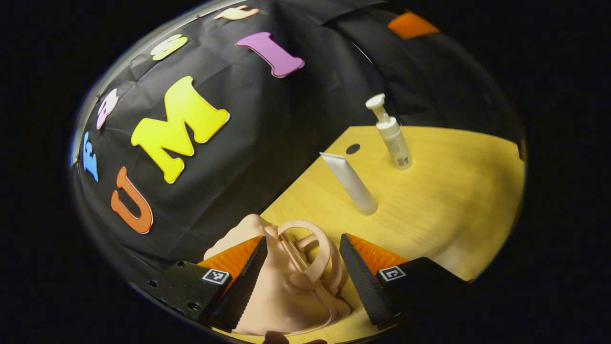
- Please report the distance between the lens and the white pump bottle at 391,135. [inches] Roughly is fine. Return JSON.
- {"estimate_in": 9}
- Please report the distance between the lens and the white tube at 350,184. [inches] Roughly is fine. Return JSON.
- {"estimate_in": 8}
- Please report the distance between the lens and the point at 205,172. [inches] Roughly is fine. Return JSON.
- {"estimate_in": 17}
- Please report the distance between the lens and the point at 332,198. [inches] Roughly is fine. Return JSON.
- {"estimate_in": 14}
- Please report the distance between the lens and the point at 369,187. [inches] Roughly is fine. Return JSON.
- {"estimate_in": 12}
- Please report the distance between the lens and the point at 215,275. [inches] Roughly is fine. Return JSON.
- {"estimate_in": 2}
